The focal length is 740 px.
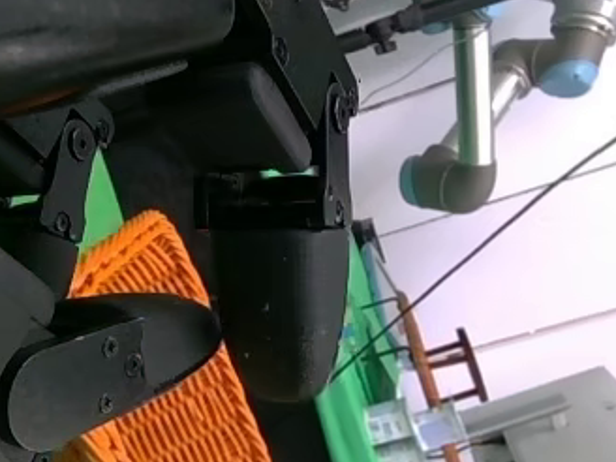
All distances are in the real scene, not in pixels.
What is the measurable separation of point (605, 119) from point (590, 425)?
907 mm

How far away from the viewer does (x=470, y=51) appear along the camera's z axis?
1.424 meters

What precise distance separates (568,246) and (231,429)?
181.6 centimetres

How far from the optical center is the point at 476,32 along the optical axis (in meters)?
1.414

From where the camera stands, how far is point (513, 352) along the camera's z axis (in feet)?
7.146

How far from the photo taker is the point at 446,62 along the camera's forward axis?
1.973 m

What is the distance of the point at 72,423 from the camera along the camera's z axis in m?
0.107

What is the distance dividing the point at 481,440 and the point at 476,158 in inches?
23.52

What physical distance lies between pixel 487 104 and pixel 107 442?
131.2 cm

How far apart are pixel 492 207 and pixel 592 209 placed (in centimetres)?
26.5

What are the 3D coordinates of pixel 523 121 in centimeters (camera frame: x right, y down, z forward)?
(57.9, -29.8, 203.9)

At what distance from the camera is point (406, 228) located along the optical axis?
2.157m

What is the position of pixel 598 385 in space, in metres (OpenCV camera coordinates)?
(0.618, 0.332, 1.613)

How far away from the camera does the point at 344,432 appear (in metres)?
0.938

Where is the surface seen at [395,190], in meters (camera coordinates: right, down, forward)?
(0.244, -0.115, 2.117)

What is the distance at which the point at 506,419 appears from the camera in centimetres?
156.2

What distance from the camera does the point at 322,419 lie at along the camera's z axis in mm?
931
